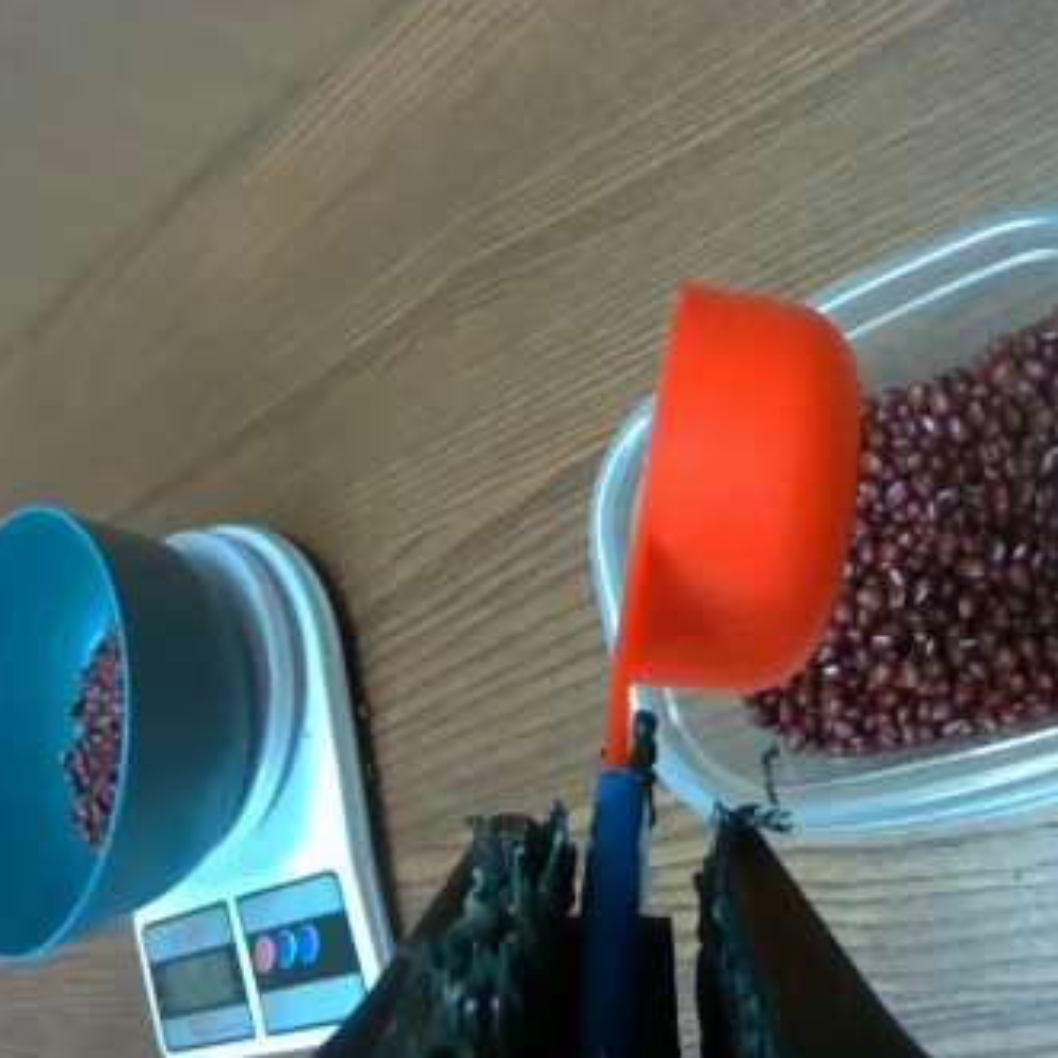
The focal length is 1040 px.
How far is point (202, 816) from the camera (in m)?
0.38
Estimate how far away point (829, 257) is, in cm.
33.1
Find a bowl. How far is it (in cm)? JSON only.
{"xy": [65, 576], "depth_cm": 45.0}
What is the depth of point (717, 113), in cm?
36.5
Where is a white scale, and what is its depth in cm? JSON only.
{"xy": [263, 938], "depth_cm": 41.9}
